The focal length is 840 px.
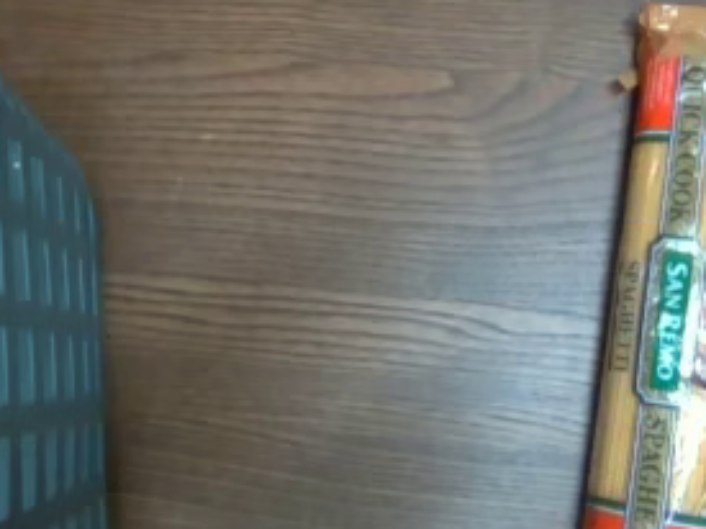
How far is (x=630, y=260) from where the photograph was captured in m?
0.41

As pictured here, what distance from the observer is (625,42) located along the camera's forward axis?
44.0 cm

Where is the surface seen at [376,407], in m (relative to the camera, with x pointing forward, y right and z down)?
(0.426, 0.012, 0.073)

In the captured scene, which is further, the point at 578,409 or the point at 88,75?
the point at 88,75

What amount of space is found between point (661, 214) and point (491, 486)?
158 millimetres

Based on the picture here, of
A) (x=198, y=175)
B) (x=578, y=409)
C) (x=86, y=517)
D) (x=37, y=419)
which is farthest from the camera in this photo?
(x=198, y=175)

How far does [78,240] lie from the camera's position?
40.2 centimetres

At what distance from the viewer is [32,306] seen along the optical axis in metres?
0.33

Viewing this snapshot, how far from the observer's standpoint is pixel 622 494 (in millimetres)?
383

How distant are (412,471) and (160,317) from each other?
0.15 m

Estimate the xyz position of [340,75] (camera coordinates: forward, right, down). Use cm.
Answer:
(45.1, -0.7, -10.1)

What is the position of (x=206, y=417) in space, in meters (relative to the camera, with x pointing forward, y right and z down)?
(0.433, -0.075, 0.079)

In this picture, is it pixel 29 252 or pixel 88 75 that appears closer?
pixel 29 252

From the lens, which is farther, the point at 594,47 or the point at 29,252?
the point at 594,47

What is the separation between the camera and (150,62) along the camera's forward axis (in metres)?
0.46

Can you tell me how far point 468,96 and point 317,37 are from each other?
88mm

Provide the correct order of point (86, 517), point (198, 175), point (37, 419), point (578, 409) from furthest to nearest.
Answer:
point (198, 175) → point (578, 409) → point (86, 517) → point (37, 419)

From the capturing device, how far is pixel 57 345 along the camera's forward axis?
0.36 m

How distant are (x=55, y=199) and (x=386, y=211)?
0.16 meters

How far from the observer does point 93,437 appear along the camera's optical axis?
0.40 metres

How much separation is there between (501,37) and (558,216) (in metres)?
0.10

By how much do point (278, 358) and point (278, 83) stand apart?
0.484ft

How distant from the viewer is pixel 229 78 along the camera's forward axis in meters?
0.46
